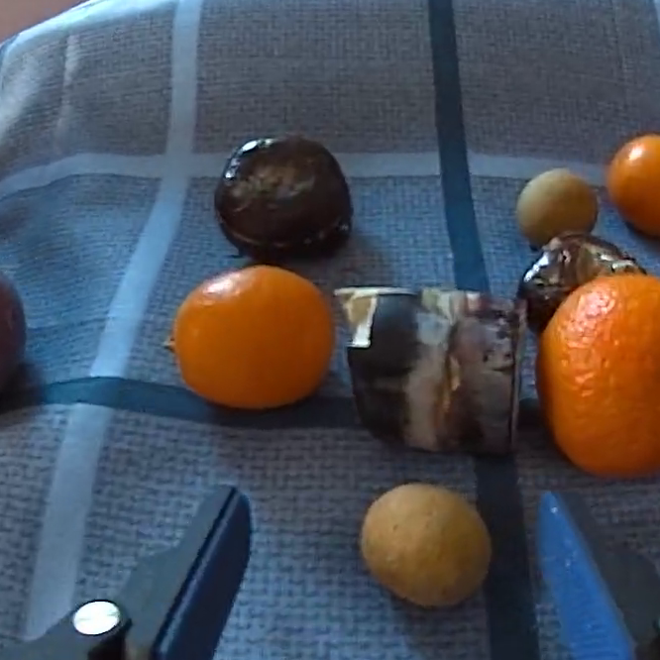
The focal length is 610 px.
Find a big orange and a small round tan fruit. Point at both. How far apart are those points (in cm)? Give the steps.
Big orange: at (631, 380), depth ≈ 12.0 cm
Small round tan fruit: at (421, 541), depth ≈ 11.2 cm
Difference in the image plane ≈ 5.4 cm
Depth difference = 12.0 − 11.2 = 0.8 cm
Distance = √(difference in the image plane² + depth difference²) = √(5.4² + 0.8²) = 5.5 cm
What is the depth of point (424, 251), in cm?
19.7
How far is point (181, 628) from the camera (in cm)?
7.4
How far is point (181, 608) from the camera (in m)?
0.08
